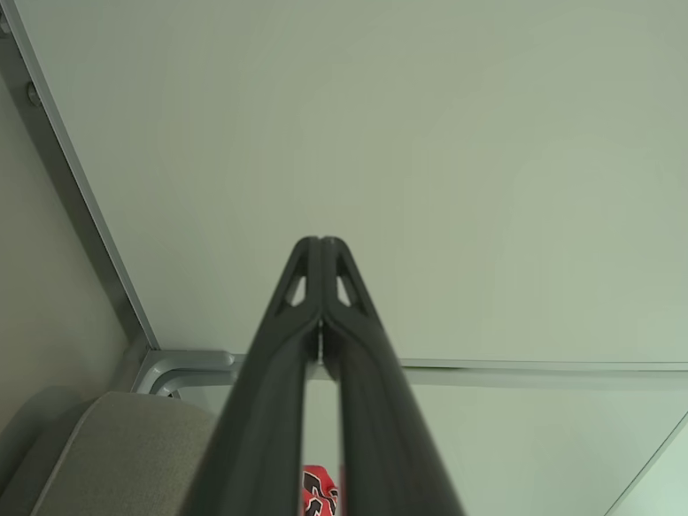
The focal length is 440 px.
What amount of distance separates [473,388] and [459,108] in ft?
1.889

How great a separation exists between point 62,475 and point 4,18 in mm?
652

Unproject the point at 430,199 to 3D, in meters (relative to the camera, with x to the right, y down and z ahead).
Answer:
(0.130, -0.089, 0.650)

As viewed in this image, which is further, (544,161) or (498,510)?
(498,510)

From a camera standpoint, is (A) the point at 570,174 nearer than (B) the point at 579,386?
Yes

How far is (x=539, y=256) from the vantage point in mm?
700

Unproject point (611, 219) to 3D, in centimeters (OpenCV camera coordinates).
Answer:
(38.9, -5.7, 64.7)

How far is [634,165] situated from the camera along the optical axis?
0.590 m

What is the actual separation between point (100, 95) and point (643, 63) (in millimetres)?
694

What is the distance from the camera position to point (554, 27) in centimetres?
48.9

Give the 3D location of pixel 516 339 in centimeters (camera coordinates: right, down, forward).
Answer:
(31.7, 14.8, 82.7)

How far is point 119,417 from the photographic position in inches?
25.44

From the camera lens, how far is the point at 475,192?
636 mm

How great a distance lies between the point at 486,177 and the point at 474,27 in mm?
205

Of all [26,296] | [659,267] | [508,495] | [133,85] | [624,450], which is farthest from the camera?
[508,495]

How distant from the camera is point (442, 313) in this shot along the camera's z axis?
801 millimetres

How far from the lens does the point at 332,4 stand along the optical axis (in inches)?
19.10

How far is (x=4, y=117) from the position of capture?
562 millimetres

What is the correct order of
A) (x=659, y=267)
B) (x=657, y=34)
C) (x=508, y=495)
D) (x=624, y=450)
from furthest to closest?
(x=508, y=495) > (x=624, y=450) > (x=659, y=267) > (x=657, y=34)

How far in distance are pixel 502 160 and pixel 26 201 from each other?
708mm

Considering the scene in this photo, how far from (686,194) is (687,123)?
111 millimetres

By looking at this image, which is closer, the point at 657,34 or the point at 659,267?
the point at 657,34

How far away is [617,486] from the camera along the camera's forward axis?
43.56 inches
